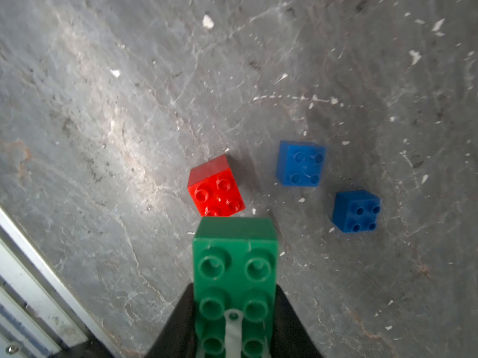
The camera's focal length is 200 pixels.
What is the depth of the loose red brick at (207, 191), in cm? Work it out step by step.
True size ≈ 3.1 cm
Opposite edges: (192, 198), (235, 181)
Size in the image = √((235 - 192)² + (198 - 181)²) = 46 px
Depth = focal length · true size / size in the image = 200 · 3.1 / 46 = 13.5 cm
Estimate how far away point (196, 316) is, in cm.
6.9
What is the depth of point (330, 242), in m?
0.215
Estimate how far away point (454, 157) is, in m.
0.200
